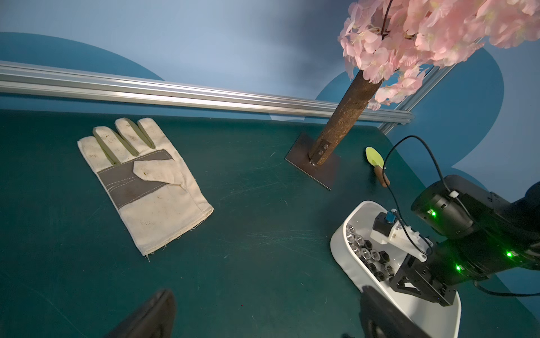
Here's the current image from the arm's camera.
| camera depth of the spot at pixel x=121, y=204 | 29.8 cm |
